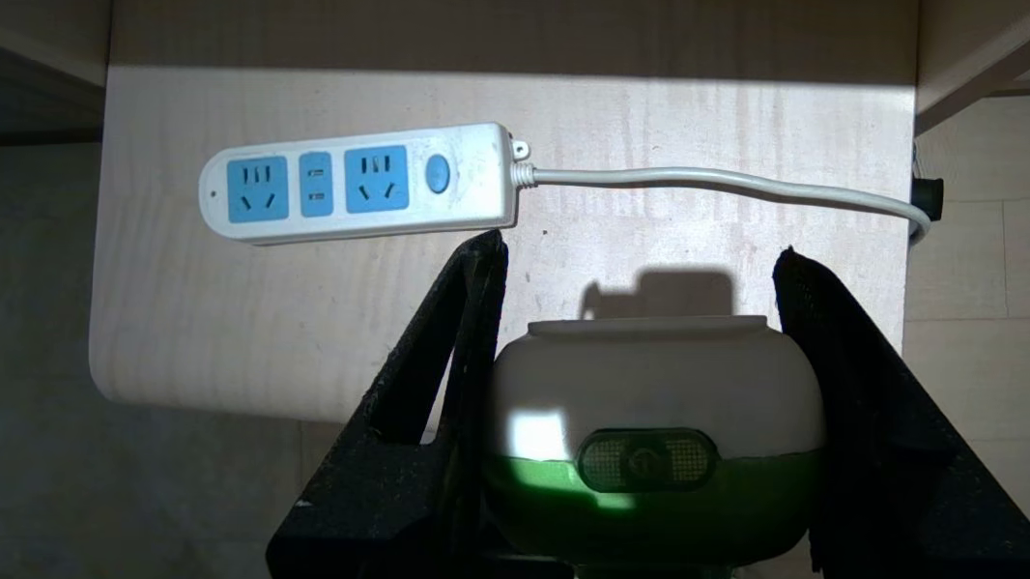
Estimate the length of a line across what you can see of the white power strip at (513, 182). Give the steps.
True span: about 31.2 cm
Edge pixels: (199, 183), (783, 182)
Apparent span = sqrt((783 - 199)^2 + (183 - 182)^2) = 584 px
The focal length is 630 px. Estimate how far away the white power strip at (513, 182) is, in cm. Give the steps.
Distance = focal length * true span / apparent span = 630 * 31.2 / 584 = 33.7 cm
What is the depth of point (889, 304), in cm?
34.0
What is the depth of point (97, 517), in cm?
129.7
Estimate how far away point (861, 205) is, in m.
0.341
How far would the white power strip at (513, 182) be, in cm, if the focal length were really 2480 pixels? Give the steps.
Distance = focal length * true span / apparent span = 2480 * 31.2 / 584 = 132.5 cm
